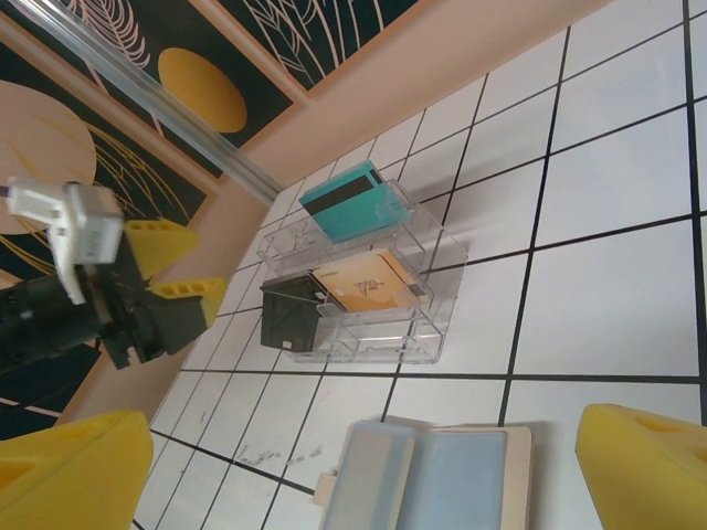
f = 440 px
Q1. How far into the scene is the spot at pixel <523, 353>, counting from the camera?
A1. Its depth is about 27.6 centimetres.

Q2. The tray at <381, 342> and the spot at pixel <221, 190>: distance?
A2. Around 62.2 centimetres, point to point.

Q3. Is the tray at <381, 342> in front of the spot at pixel <432, 420>, as seen from the camera?
A3. no

Q4. Tell me the distance from the viewpoint to the spot at pixel <318, 199>.
A4. Looks like 36.7 centimetres.

Q5. Depth of the spot at pixel <472, 361> from the viewer?
A5. I'd say 30.2 centimetres.

